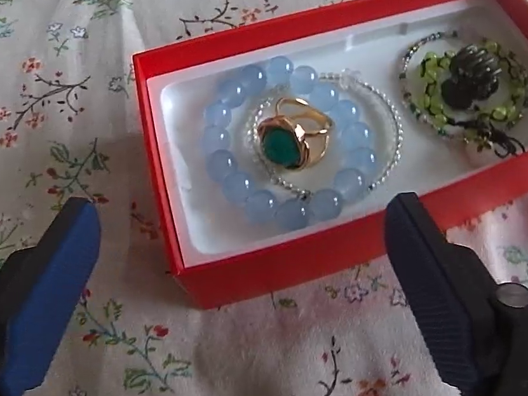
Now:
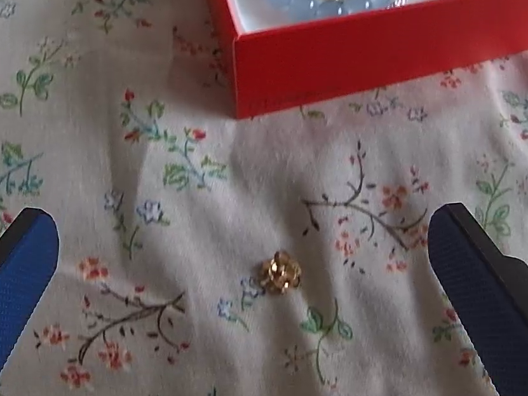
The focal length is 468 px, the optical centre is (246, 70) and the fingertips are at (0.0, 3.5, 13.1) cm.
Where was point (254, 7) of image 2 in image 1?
[208, 204]
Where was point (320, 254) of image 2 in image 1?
out of view
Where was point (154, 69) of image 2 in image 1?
[110, 259]
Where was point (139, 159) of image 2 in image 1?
[98, 364]
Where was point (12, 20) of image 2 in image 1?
out of view
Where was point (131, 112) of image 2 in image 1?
[88, 312]
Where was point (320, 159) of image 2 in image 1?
[289, 359]
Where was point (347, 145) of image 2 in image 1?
[319, 343]
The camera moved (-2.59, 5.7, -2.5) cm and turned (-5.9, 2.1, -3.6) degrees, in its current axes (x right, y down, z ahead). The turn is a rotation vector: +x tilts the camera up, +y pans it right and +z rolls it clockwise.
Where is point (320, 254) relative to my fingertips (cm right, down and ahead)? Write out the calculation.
Match in image 1: out of view, so can't triangulate
Depth ≈ 16.9 cm
Right of the camera ≈ 2.9 cm
Down from the camera ≈ 7.1 cm
From the fingertips = (right, down, depth) - fingertips = (2.9, 7.1, 16.9) - (0.0, 3.5, 13.1) = (2.9, 3.6, 3.8) cm
Would closing now pinch that exact spot? no
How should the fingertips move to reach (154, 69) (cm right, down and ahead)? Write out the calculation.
Match in image 1: (110, 259)
Lens distortion: too large to triangulate
Depth ≈ 20.7 cm
Right of the camera = (x - centre x) × depth / focal length = (154 - 246) × 20.7 / 468 = -4.1 cm
Down from the camera = (y - centre y) × depth / focal length = (69 - 70) × 20.7 / 468 = 0.0 cm
From the fingertips = (right, down, depth) - fingertips = (-4.1, 0.0, 20.7) - (0.0, 3.5, 13.1) = (-4.1, -3.5, 7.6) cm
Would closing now pinch that exact spot? no
